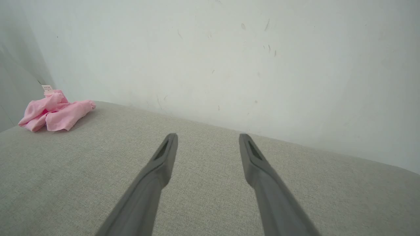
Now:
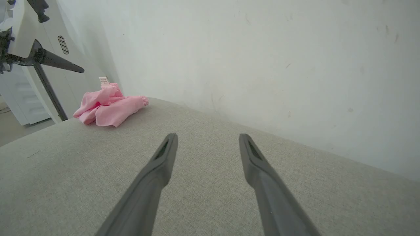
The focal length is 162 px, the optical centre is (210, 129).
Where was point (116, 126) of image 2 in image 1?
[68, 129]
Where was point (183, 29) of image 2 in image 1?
[123, 37]
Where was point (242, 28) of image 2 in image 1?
[175, 40]
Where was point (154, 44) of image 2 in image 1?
[93, 48]
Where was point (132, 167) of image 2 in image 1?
[93, 158]
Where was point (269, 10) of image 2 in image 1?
[194, 29]
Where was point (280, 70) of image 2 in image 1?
[208, 75]
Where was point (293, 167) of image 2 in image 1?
[213, 142]
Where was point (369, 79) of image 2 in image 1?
[262, 81]
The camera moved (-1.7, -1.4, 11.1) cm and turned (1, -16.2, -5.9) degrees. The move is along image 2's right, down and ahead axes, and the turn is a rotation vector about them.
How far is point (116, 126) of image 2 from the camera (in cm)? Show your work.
Match in image 1: (68, 129)
Lens distortion: too large to triangulate
Depth by eye ≈ 35.8 cm
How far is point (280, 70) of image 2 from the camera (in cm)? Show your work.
Match in image 1: (208, 75)
Lens distortion: small
With the camera's turn undone = (208, 75) rotated by (-1, 16.2, 5.9) degrees = (260, 78)
Parallax in x = 260 - 280 = -20 px
Pixels from centre = 260 - 210 = 50 px
Depth = (focal length * move right - pixels from centre * move ahead) / parallax = (162 * (-1.7) - 50 * 11.1) / (-20) = (-275.4 - 555) / (-20) = -830.4 / (-20) = 41.5 cm
